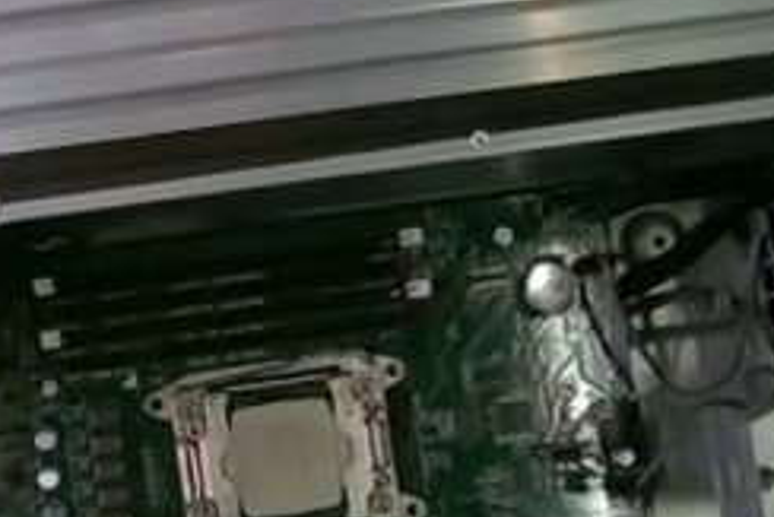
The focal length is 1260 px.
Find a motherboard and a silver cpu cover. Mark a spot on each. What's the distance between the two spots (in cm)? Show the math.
Motherboard: pixel (252, 512), depth ≈ 48.6 cm
Silver cpu cover: pixel (287, 458), depth ≈ 48.9 cm
Difference across the image ≈ 2.5 cm
Depth difference = 48.9 - 48.6 = 0.3 cm
Distance = √(difference across the image² + depth difference²) = √(2.5² + 0.3²) = 2.5 cm
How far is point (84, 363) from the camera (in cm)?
49.2
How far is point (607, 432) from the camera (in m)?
0.502
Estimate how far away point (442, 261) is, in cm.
50.4
